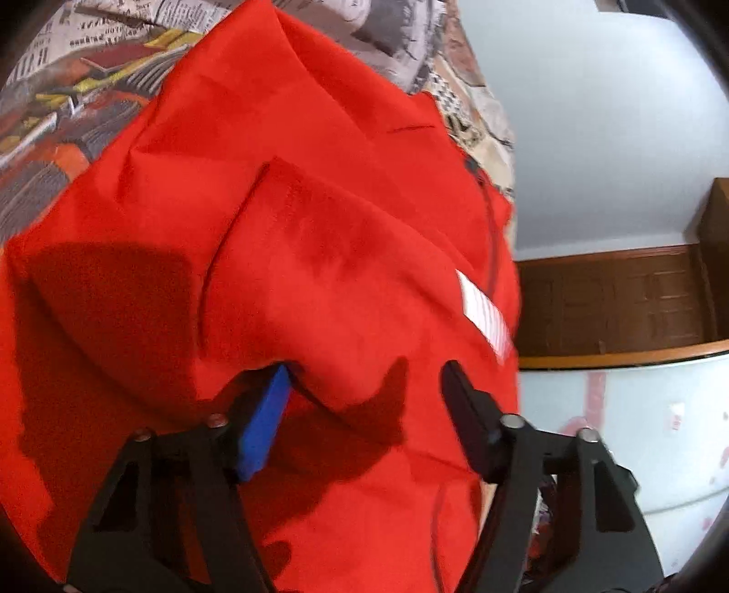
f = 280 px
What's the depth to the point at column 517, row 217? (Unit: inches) 64.3 inches
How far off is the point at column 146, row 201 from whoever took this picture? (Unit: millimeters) 82 millimeters
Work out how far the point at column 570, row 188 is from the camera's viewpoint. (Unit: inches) 48.6 inches
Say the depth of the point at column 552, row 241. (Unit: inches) 68.9 inches
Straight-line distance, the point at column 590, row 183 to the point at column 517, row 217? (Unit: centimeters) 59.0 centimeters
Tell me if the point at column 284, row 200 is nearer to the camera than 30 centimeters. Yes
